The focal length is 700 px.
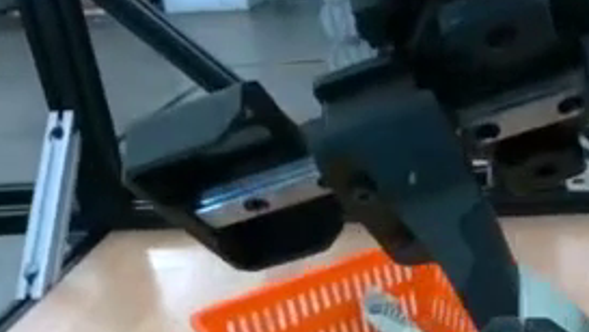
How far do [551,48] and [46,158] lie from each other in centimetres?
51.0

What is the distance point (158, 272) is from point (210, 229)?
379 millimetres

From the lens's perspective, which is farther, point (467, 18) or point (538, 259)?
point (538, 259)

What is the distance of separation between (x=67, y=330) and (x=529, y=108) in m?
0.411

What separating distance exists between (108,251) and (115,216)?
39 millimetres

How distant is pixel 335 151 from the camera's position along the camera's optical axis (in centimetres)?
15.0

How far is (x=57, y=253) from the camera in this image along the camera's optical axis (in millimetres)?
576

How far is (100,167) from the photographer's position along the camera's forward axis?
628 mm

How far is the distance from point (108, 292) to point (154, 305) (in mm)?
46

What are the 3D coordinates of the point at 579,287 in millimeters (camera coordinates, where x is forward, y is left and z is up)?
(437, -189, -81)

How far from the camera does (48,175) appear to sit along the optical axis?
0.593 meters

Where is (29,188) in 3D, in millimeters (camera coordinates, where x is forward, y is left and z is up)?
(713, 238, -23)

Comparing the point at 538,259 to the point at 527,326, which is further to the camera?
the point at 538,259

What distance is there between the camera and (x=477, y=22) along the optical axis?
14.8cm

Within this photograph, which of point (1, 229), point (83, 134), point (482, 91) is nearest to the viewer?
point (482, 91)

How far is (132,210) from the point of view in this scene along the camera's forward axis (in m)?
0.640

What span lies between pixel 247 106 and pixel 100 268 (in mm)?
446

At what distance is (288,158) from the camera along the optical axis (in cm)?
18.0

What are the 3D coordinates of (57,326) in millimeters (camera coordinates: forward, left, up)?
(504, 154, -109)

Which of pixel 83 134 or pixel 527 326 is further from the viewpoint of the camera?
pixel 83 134

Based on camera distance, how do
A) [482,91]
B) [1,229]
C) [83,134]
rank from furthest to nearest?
[1,229], [83,134], [482,91]

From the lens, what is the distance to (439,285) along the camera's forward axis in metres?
0.411

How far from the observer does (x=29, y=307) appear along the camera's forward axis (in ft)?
1.769
